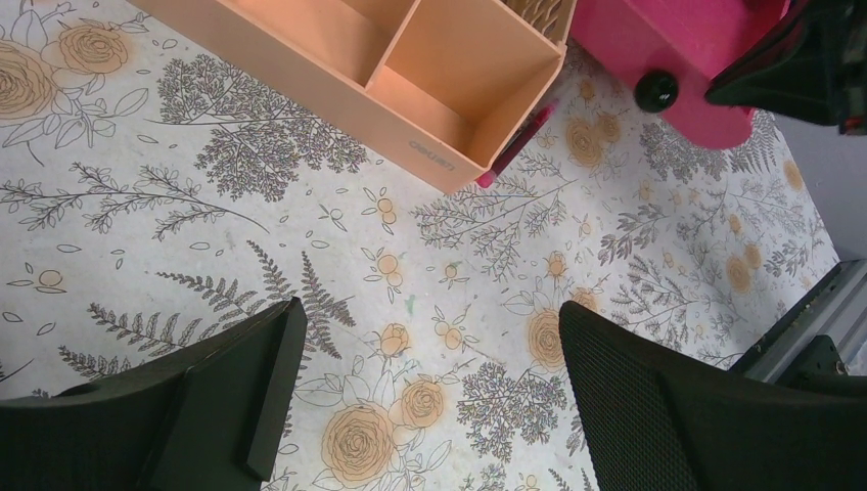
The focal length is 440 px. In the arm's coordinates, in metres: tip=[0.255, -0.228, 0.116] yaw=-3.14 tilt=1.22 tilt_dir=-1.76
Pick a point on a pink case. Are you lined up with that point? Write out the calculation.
Pink case: at (648, 30)
Where the gripper would land if lowered vertically: (340, 334)
Offset right in the image ≈ 0.177 m
Offset up in the image ≈ 0.210 m
Image right, in the arm's axes = (cos(yaw), sin(yaw)) = (cos(-3.14), sin(-3.14)) = (-1.000, -0.002)
Image up, in the arm's axes = (-sin(yaw), cos(yaw)) = (0.002, -1.000)
Move = offset right × image right + offset up × image up = 0.177 × (-1.000, -0.002) + 0.210 × (0.002, -1.000) = (-0.177, -0.210) m
New position = tip + move = (0.255, -0.228) + (-0.177, -0.210) = (0.078, -0.438) m
Length of the move = √((-0.177)² + (-0.210)²) = 0.275 m
Lined up (within 0.02 m)? 0.275 ≥ 0.02, so no
